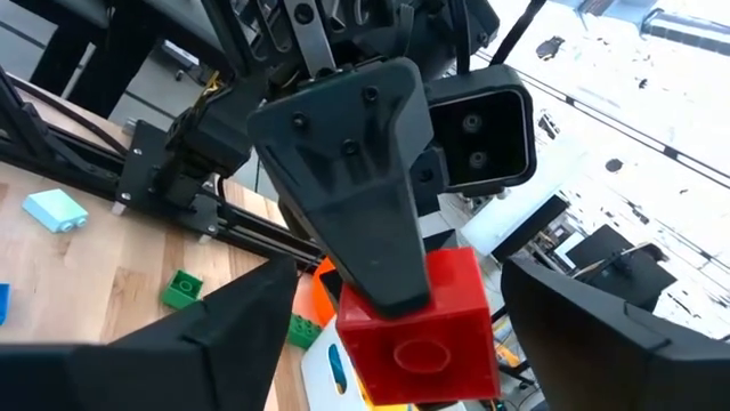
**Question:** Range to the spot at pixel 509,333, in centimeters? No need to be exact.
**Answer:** The spot at pixel 509,333 sits about 359 cm away.

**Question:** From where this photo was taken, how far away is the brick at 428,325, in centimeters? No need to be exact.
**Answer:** The brick at 428,325 sits about 8 cm away.

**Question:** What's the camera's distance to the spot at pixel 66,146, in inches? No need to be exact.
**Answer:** It's 16 in away.

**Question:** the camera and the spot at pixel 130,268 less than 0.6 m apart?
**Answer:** Yes

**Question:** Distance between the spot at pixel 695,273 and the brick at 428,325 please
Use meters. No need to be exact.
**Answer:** My estimate is 5.10 m.

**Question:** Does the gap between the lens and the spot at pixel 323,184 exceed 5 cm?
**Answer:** Yes

